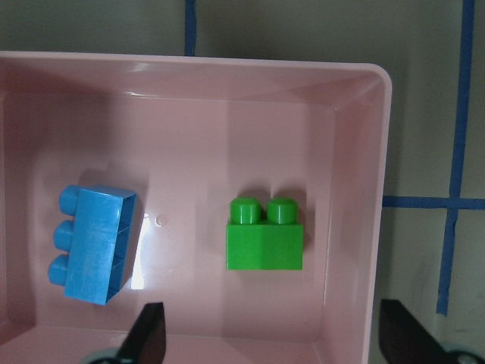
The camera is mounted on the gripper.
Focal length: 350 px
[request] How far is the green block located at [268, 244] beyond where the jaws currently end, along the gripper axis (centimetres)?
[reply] 12.8cm in the pointing direction.
